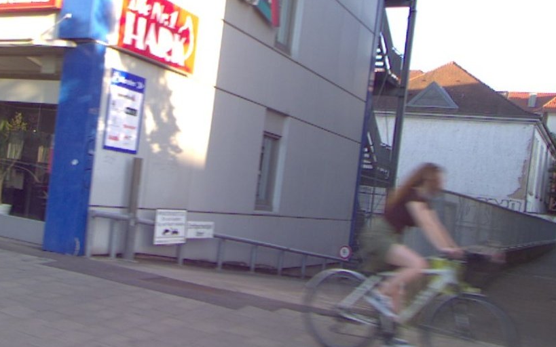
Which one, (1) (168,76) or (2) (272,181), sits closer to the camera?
(1) (168,76)

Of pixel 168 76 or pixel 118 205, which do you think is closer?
pixel 118 205

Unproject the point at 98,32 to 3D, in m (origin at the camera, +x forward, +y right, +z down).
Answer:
(9.49, -2.62, -1.97)

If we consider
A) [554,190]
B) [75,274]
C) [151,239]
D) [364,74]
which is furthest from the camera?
[554,190]

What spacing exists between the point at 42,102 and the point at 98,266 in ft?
9.67

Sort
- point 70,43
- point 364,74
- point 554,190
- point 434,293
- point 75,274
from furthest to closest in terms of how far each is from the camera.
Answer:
point 554,190 > point 364,74 > point 70,43 > point 75,274 > point 434,293

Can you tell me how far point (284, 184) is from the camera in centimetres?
1633

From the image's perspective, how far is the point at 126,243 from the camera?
10354 mm

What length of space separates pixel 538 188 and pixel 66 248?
56842 mm

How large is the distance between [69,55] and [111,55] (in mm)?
626

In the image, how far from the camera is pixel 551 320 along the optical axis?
379 inches

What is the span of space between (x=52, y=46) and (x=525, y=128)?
4782 cm

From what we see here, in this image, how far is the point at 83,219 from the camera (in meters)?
9.60

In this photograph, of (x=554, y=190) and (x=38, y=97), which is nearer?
(x=38, y=97)

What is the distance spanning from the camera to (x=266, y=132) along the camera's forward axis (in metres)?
15.4

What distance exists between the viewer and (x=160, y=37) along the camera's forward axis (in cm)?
1075

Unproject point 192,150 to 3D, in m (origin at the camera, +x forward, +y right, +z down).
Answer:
(12.29, -1.61, -0.41)

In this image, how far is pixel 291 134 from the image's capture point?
1638cm

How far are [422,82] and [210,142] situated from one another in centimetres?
4914

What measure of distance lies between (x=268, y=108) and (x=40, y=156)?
5211 millimetres

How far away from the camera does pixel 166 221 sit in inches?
439

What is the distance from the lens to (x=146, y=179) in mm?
11033

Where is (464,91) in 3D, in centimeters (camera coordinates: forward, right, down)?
(5691, 1455, -628)
